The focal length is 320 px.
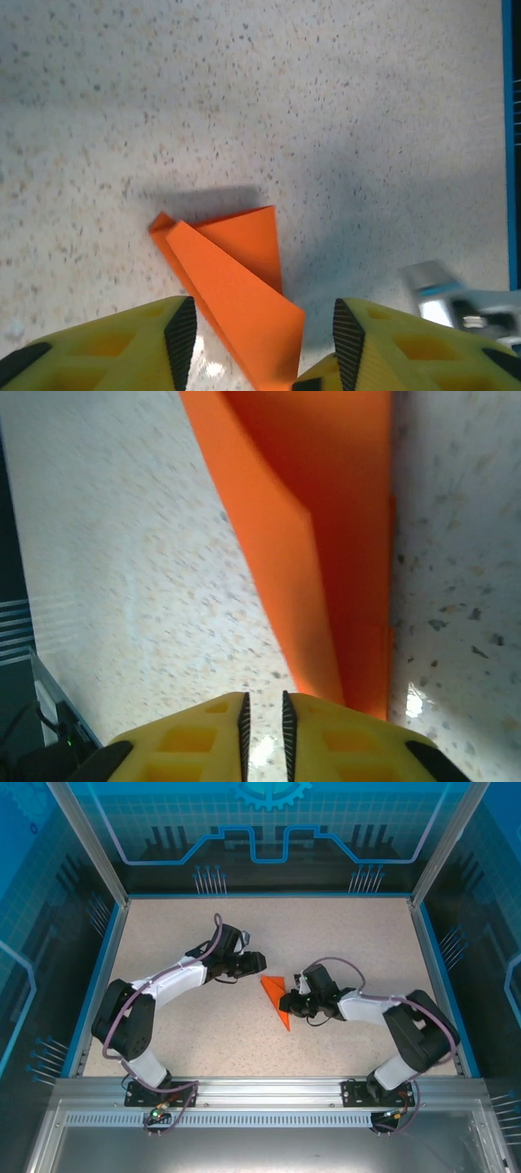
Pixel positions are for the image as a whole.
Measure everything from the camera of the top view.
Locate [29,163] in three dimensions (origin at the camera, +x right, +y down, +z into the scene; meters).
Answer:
(-0.109, -0.015, 0.149)

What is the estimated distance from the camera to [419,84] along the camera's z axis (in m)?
0.355

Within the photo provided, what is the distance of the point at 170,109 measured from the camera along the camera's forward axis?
0.188 m

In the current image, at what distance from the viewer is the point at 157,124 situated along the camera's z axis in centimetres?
18.4

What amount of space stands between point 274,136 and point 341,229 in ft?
0.349

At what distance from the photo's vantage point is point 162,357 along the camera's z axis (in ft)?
0.222

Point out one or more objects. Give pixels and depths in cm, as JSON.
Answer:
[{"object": "paper", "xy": [237, 272], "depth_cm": 18.3}]

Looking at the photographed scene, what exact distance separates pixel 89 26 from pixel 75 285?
13.3 centimetres

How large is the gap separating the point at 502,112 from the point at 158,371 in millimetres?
626

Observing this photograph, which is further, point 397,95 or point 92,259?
point 397,95

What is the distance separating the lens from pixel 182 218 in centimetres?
19.3

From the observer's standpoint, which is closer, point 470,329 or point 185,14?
point 470,329

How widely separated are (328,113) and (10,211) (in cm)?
22.6

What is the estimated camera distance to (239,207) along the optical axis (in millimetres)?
217

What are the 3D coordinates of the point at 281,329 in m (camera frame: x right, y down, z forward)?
(0.014, 0.086, 0.201)

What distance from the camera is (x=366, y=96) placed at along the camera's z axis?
0.299m

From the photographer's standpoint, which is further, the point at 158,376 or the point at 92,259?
the point at 92,259

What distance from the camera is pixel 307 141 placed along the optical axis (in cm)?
25.4
